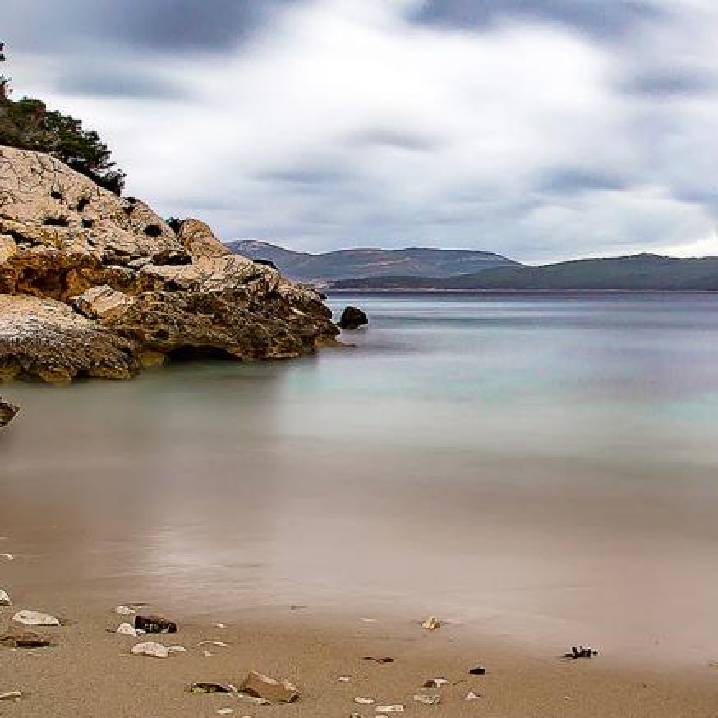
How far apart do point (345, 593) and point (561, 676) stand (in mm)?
1785

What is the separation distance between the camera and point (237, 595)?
598 centimetres

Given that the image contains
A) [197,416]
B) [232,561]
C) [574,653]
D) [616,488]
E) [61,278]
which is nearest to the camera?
[574,653]

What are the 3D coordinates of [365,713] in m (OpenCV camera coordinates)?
(0.03, 1.45, 3.97)

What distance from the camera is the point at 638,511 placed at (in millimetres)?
8601

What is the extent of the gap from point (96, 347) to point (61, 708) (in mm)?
15712

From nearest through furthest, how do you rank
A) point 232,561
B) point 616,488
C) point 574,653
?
point 574,653 < point 232,561 < point 616,488

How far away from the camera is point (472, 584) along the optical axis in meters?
6.28

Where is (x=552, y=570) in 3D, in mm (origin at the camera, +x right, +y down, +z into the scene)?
(1333, 1454, 6618)

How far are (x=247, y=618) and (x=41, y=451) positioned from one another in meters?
6.30

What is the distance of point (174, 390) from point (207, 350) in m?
5.56

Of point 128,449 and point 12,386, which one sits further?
point 12,386

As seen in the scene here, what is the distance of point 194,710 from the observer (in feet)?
12.6

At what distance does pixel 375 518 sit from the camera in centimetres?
829

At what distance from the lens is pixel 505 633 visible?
17.4ft

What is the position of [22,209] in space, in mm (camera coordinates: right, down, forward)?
(-7254, -3221, 20346)

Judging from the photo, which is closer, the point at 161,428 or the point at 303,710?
the point at 303,710

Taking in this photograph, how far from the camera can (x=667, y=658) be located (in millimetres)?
4947

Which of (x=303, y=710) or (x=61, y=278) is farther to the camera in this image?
(x=61, y=278)

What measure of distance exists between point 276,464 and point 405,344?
76.5 ft

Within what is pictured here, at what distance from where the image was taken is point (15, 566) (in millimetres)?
6416

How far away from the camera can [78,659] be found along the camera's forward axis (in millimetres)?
4438

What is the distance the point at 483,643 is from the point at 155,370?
16.4m
